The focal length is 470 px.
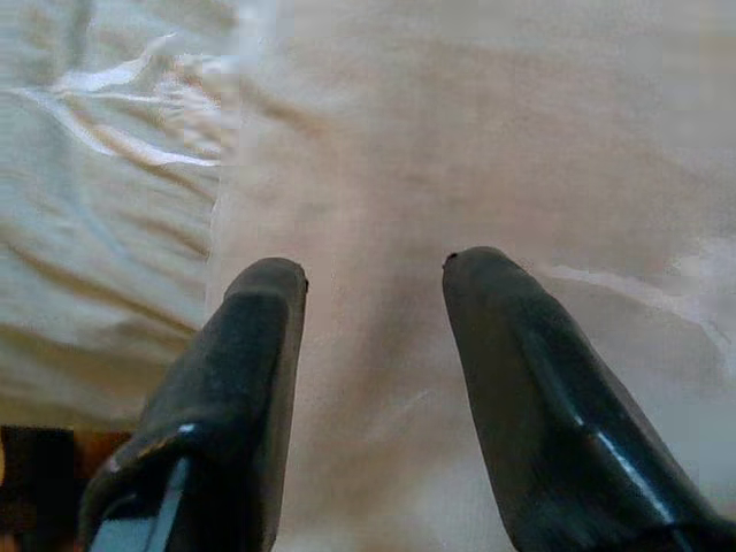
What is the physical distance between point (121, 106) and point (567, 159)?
0.25 metres

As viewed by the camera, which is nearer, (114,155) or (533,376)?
(533,376)

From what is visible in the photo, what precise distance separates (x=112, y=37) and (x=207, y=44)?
0.06m

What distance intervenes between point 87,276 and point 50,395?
0.08m

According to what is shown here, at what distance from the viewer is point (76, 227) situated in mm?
253

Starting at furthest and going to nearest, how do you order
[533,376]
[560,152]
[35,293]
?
[35,293]
[560,152]
[533,376]

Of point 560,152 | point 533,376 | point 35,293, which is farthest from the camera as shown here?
point 35,293

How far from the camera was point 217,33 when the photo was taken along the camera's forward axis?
0.887 feet

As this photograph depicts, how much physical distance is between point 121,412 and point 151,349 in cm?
5.3

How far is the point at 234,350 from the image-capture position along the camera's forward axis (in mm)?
61

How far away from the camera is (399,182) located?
5.42 inches

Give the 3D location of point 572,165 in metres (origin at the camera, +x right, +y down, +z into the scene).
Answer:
(0.061, -0.031, 0.135)

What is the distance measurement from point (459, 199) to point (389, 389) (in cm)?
6.0

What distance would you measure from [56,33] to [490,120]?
10.91 inches

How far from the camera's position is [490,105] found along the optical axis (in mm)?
137

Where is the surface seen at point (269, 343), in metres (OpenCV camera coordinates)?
(-0.013, 0.010, 0.063)

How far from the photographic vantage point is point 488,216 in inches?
5.96

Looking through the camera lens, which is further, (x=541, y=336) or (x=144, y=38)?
(x=144, y=38)

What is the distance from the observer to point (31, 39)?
274 mm

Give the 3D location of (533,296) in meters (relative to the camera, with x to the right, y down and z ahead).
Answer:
(0.027, 0.004, 0.073)

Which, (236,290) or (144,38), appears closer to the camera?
(236,290)

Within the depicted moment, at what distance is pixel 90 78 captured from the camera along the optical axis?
0.27 meters

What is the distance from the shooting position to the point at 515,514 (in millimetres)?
69
